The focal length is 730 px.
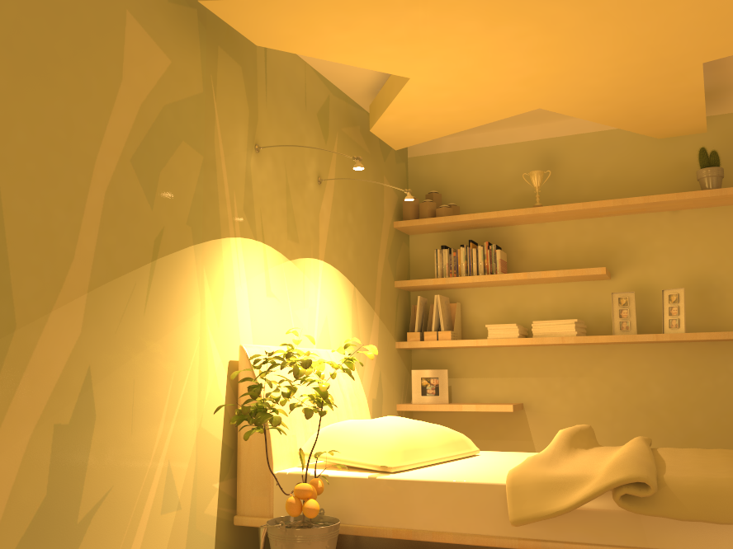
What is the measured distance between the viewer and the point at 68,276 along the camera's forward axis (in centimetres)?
227

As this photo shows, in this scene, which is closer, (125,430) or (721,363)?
(125,430)

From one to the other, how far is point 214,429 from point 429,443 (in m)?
0.90

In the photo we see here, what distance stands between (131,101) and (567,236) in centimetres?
302

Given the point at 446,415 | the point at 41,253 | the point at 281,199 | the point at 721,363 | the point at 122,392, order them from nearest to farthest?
the point at 41,253, the point at 122,392, the point at 281,199, the point at 721,363, the point at 446,415

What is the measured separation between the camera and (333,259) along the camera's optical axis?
4.00m

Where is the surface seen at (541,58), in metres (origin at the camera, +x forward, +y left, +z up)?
(3.27, -0.78, 0.97)

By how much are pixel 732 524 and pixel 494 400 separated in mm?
2585

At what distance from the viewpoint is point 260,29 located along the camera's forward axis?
9.71 feet

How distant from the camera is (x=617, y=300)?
4.39 metres

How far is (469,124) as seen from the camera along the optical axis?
412cm

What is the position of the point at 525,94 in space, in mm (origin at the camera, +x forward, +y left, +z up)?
(3683, -800, 908)

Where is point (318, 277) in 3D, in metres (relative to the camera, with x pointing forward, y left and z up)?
(3.82, 0.25, -0.01)

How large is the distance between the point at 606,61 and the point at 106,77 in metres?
2.15

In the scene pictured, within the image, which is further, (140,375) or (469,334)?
(469,334)

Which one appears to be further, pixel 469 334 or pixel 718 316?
pixel 469 334

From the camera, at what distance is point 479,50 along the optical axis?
3181mm

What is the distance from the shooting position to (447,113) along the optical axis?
12.9 ft

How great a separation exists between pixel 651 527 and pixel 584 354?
7.59 ft

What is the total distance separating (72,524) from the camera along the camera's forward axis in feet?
7.27

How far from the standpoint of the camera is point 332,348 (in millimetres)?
3914

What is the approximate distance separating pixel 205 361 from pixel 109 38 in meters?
1.24

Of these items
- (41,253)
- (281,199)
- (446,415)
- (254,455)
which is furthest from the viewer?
(446,415)
